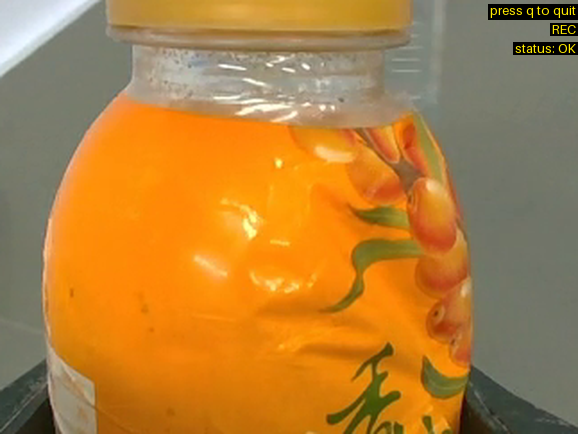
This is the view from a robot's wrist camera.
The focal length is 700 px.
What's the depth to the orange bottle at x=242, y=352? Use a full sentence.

As far as I can tell, the orange bottle at x=242, y=352 is 7.7cm from the camera.

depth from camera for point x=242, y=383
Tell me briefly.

In camera coordinates, point x=242, y=383 has a depth of 7.8cm.

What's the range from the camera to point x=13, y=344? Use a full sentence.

Relative to the camera, point x=13, y=344 sits at a depth of 50.5cm.

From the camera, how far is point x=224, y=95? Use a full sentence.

From where the picture was taken, point x=224, y=95 is about 8.3cm away.

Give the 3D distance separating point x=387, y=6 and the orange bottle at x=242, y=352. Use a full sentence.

Between point x=387, y=6 and the orange bottle at x=242, y=352, the distance is 4.5cm.

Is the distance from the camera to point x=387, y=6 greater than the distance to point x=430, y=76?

no

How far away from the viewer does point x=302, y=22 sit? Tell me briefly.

The camera's distance to point x=302, y=22 comes out to 8.1cm.

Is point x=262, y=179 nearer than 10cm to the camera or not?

yes

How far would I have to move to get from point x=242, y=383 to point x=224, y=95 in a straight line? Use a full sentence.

The vector from point x=242, y=383 to point x=224, y=95 has a length of 3.3cm.

